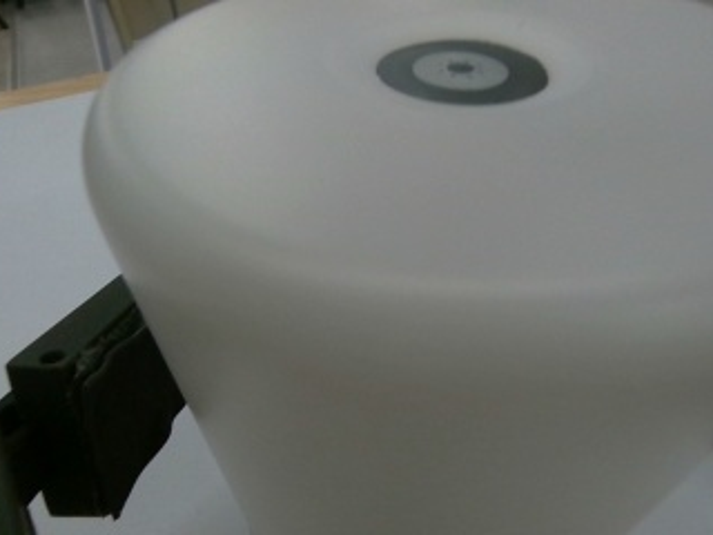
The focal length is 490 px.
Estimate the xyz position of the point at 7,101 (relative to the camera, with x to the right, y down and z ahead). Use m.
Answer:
(-0.250, -0.119, 0.351)

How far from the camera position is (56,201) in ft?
0.806

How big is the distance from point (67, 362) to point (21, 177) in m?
0.252

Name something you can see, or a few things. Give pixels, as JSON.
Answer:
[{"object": "cylinder", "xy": [453, 293]}]

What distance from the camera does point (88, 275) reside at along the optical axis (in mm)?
207

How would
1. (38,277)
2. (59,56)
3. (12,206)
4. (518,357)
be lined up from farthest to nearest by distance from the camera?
(59,56)
(12,206)
(38,277)
(518,357)

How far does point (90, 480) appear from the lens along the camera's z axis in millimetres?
71

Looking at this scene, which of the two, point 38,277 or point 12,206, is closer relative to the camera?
point 38,277

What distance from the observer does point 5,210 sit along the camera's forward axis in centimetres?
24.2

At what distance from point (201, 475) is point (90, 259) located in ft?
0.386

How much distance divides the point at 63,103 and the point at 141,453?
0.325m

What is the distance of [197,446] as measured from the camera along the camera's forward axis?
15.3 centimetres

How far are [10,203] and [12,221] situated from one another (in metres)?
0.017

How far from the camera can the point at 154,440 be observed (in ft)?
0.268

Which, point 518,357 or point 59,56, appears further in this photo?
point 59,56

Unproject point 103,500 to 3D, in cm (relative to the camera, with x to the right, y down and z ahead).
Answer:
(-3.8, 3.5, 7.4)

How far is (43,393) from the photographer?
0.210 feet

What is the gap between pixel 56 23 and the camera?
7.688ft
